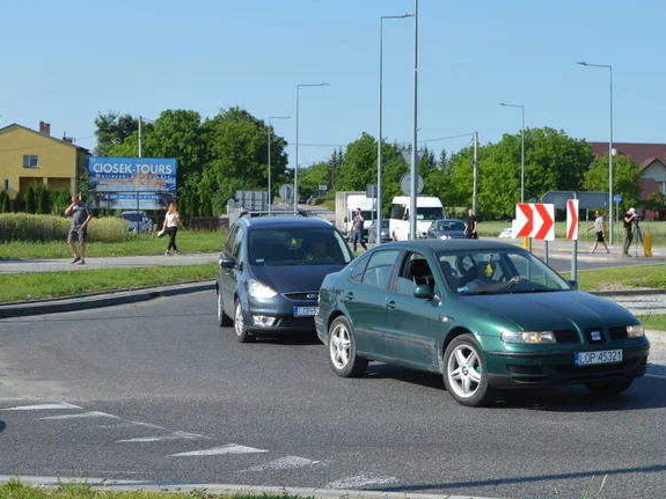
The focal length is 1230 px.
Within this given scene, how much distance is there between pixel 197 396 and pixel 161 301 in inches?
509

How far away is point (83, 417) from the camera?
34.8ft

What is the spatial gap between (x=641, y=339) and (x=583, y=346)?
0.71 metres

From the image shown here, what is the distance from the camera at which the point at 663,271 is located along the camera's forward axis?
2942 centimetres

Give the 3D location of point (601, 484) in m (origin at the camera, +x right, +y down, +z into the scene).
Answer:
(1.66, 1.45, 7.54)

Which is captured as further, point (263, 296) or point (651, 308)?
point (651, 308)

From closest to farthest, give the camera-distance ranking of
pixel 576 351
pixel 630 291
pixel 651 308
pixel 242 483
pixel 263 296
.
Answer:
pixel 242 483, pixel 576 351, pixel 263 296, pixel 651 308, pixel 630 291

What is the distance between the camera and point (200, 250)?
4454 cm

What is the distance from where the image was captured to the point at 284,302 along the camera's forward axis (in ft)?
53.0

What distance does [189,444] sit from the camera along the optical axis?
30.4ft

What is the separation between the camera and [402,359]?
12315 mm

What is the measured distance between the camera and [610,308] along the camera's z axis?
455 inches

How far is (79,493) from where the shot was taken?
695cm

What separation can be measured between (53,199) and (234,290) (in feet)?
198

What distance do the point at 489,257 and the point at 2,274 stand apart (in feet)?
59.1

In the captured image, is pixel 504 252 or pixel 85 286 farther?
pixel 85 286

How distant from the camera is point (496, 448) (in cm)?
899

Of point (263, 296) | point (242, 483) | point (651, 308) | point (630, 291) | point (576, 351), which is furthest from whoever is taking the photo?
point (630, 291)

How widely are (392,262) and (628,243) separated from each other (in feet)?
121

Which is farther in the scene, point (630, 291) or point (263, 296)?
point (630, 291)

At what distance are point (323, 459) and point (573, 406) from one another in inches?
133

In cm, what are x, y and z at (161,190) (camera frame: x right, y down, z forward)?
(-1018, -353, 7460)

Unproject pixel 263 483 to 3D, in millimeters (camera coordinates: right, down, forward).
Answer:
(-433, 1471, 7840)
